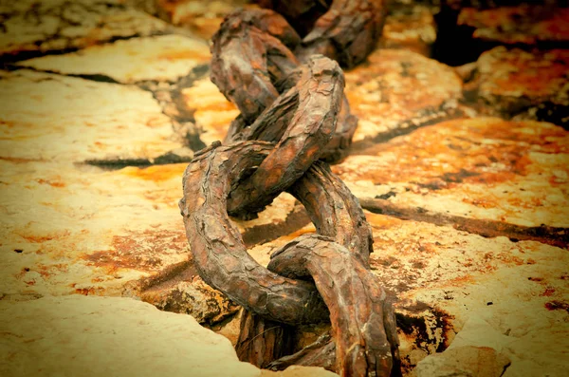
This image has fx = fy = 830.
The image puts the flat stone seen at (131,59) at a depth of 96 cm.
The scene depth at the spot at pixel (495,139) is 84 cm.
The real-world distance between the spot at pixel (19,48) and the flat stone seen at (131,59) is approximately 13 cm.
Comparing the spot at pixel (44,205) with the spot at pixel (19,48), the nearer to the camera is the spot at pixel (44,205).
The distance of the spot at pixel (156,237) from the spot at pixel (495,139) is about 37 cm.
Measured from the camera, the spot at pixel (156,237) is 67 cm away.
